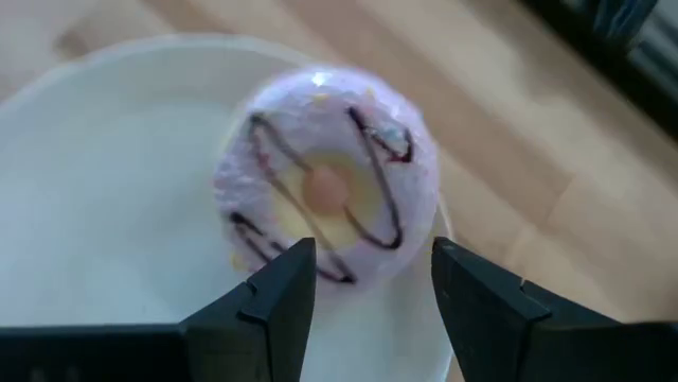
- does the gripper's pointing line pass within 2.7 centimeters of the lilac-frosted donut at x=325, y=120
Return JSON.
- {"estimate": false}
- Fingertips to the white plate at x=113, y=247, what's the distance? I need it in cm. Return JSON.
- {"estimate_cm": 10.9}
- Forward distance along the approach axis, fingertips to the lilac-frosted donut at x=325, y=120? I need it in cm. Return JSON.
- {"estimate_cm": 2.7}
